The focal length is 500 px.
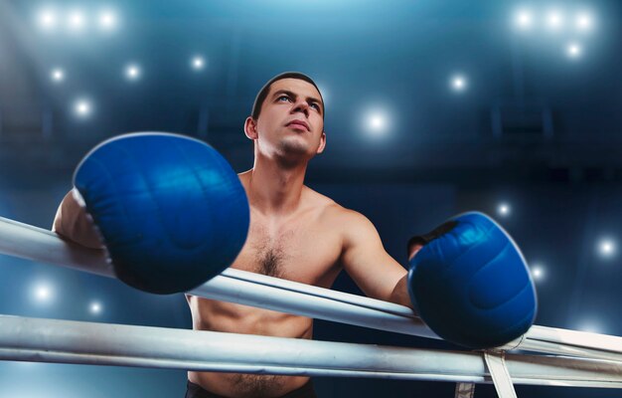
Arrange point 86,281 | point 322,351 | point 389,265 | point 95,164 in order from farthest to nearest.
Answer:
point 86,281 > point 389,265 > point 322,351 > point 95,164

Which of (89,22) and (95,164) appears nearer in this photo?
(95,164)

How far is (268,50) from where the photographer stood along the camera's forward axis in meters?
2.87

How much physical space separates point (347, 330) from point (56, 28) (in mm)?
2315

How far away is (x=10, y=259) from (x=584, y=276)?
305cm

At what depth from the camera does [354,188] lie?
2.70 metres

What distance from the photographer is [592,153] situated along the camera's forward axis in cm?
268

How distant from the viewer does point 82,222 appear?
640mm

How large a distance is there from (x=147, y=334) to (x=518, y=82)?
8.68 feet

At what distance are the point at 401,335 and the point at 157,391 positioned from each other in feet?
4.31

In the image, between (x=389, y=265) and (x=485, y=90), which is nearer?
(x=389, y=265)

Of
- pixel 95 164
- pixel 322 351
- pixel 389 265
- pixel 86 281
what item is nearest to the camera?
pixel 95 164

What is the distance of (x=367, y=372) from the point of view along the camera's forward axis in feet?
2.55

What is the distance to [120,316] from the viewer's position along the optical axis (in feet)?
8.62

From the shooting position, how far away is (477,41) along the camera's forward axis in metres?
2.79

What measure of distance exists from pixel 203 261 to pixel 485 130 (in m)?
2.45

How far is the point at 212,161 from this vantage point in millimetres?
583

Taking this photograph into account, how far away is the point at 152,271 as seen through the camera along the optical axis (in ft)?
1.76

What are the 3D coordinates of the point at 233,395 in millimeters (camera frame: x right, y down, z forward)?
(-180, 453, 1149)

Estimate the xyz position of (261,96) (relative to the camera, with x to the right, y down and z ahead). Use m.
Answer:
(-0.14, -0.29, 1.42)

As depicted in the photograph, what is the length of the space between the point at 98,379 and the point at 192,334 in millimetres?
2148

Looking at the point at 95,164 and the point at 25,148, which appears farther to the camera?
the point at 25,148

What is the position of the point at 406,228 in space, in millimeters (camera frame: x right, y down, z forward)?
(531, 162, 2756)
